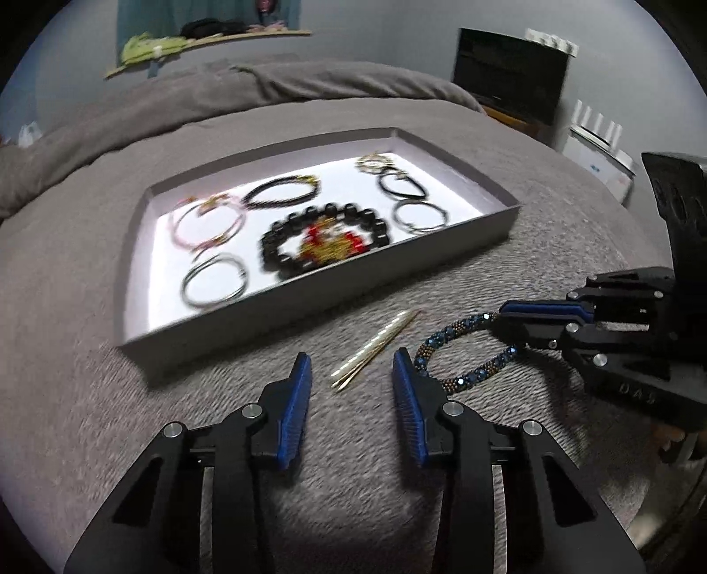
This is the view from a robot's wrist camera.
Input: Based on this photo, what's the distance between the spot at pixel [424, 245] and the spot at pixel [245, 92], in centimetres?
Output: 63.4 cm.
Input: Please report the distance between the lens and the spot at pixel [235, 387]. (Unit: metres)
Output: 0.120 m.
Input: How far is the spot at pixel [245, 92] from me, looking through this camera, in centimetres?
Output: 48.4 cm.
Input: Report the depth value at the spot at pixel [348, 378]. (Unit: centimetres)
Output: 12.6 cm.
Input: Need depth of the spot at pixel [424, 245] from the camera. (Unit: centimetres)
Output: 15.1 cm.
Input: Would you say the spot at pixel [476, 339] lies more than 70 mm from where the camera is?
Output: Yes.
